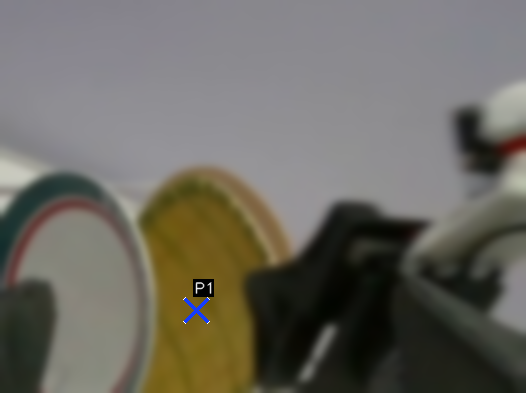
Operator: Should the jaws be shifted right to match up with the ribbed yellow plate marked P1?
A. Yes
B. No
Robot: B.
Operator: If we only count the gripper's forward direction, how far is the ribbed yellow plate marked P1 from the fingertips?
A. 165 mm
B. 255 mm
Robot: A.
